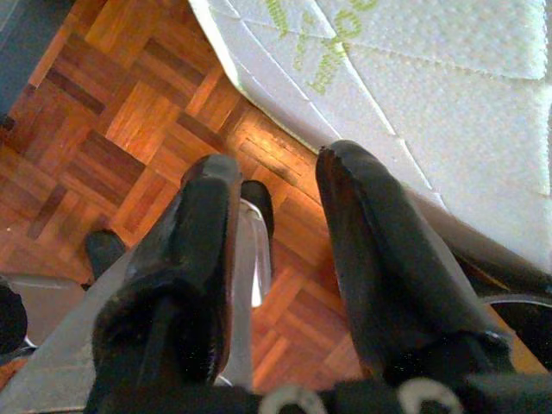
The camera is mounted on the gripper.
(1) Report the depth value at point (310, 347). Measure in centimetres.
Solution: 73.6 cm.
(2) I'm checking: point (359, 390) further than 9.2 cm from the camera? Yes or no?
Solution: No.
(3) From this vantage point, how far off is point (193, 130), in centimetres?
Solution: 68.8 cm.
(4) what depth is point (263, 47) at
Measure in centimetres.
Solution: 31.4 cm.
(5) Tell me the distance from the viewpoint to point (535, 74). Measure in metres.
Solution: 0.132 m.
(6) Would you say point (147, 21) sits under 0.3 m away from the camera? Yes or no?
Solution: No.
